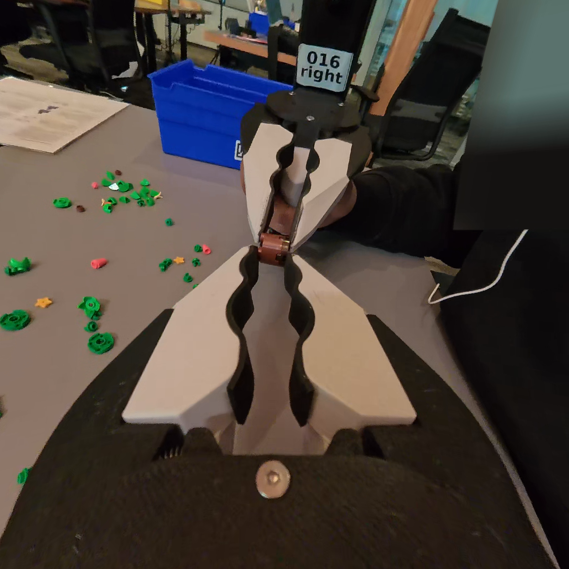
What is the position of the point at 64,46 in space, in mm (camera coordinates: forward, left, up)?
(1623, 1269, 1372)

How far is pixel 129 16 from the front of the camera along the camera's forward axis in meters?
1.782

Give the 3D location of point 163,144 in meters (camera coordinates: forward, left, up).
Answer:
(0.445, 0.190, 0.219)

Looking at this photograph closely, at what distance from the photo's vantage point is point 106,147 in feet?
1.393

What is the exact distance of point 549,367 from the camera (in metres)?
0.203

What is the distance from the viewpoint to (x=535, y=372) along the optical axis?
0.209 metres

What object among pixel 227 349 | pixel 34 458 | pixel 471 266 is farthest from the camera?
pixel 471 266

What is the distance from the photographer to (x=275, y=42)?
132.5 centimetres

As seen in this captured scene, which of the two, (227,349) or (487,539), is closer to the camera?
(487,539)

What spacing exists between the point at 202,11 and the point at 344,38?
4.882 m

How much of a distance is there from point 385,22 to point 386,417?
6230 millimetres

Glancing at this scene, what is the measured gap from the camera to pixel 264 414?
19.7 centimetres

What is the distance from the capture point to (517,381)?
0.217 m

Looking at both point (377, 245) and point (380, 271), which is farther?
point (377, 245)

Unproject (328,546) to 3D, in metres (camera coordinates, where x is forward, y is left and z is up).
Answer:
(0.043, -0.007, -0.039)

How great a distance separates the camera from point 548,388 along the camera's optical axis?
0.201m

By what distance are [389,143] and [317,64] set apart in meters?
1.763

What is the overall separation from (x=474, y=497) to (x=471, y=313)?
0.252 m

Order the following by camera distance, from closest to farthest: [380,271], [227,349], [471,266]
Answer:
[227,349]
[471,266]
[380,271]

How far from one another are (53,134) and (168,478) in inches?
21.53

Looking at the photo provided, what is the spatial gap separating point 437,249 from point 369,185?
0.449 feet

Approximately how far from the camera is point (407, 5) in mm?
2106

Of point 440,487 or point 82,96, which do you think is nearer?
point 440,487
